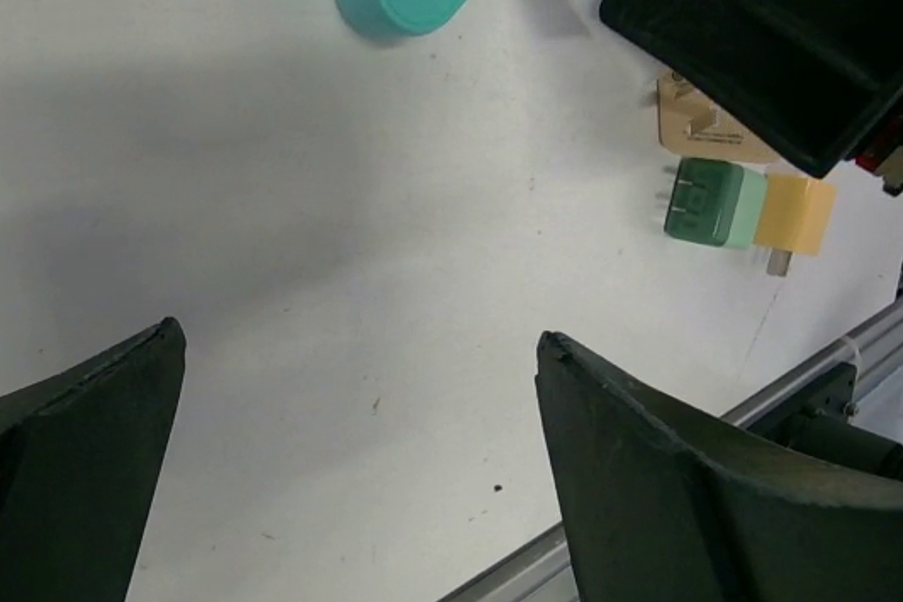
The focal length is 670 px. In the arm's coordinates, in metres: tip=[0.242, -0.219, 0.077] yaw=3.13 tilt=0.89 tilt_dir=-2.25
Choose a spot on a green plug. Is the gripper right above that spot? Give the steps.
Green plug: at (717, 200)
Going straight down, the gripper lands at: (231, 282)
Offset right in the picture ≈ 0.234 m
Offset up in the picture ≈ 0.012 m
Picture right, in the arm's axes = (cos(yaw), sin(yaw)) = (cos(3.13), sin(3.13)) = (-1.000, 0.012)
Picture up, in the arm's axes = (-sin(yaw), cos(yaw)) = (-0.012, -1.000)
Move = offset right × picture right + offset up × picture up = 0.234 × (-1.000, 0.012) + 0.012 × (-0.012, -1.000) = (-0.234, -0.009) m
New position = tip + move = (0.242, -0.219) + (-0.234, -0.009) = (0.008, -0.228) m
Length of the move = √((-0.234)² + (-0.009)²) = 0.234 m
Lined up (within 0.02 m)? 0.234 ≥ 0.02, so no
